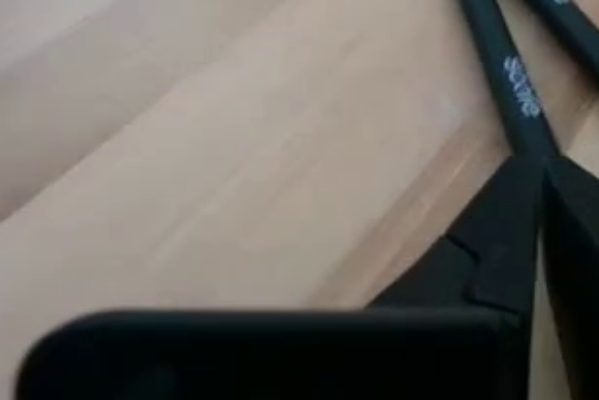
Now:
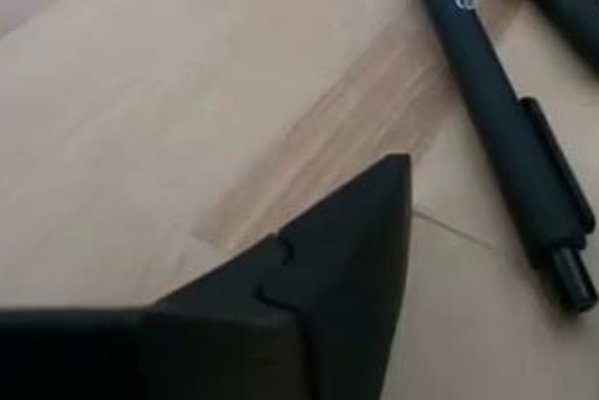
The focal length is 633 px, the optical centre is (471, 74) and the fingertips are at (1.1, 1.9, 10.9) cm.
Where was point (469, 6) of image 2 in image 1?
[536, 112]
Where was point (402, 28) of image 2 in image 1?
[475, 128]
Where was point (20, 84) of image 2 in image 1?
[134, 176]
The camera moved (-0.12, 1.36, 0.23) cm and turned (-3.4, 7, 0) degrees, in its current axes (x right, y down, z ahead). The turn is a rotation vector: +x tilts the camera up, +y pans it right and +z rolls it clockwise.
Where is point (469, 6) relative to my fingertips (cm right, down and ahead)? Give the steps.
In image 1: (536, 112)
Lens distortion: small
Corrected for the turn = (536, 112) rotated by (3.4, -7, 0) degrees = (458, 74)
Parallax in y = 74 - 6 = 68 px
Pixels from centre = 74 - 74 = 0 px
Depth = (focal length × move down - pixels from centre × move ahead) / parallax = (633 × 1.36 - 0 × 0.23) / 68 = (860.88 - 0) / 68 = 860.88 / 68 = 12.7 cm
Right of the camera = (x - centre x) × depth / focal length = (469 - 471) × 12.7 / 633 = 0.0 cm
Down from the camera = (y - centre y) × depth / focal length = (6 - 74) × 12.7 / 633 = -1.4 cm
From the fingertips = (right, down, depth) - fingertips = (0.0, -1.4, 12.7) - (1.1, 1.9, 10.9) = (-1.1, -3.3, 1.8) cm
Would the fingertips close on that exact spot? no
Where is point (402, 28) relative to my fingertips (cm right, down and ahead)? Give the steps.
In image 1: (475, 128)
Lens distortion: small
Corrected for the turn = (475, 128) rotated by (3.4, -7, 0) degrees = (397, 90)
Parallax in y = 90 - 28 = 62 px
Pixels from centre = 90 - 74 = 16 px
Depth = (focal length × move down - pixels from centre × move ahead) / parallax = (633 × 1.36 - 16 × 0.23) / 62 = (860.88 - 3.68) / 62 = 857.2 / 62 = 13.8 cm
Right of the camera = (x - centre x) × depth / focal length = (402 - 471) × 13.8 / 633 = -1.5 cm
Down from the camera = (y - centre y) × depth / focal length = (28 - 74) × 13.8 / 633 = -1.0 cm
From the fingertips = (right, down, depth) - fingertips = (-1.5, -1.0, 13.8) - (1.1, 1.9, 10.9) = (-2.6, -2.9, 2.9) cm
Would the fingertips close on that exact spot? no
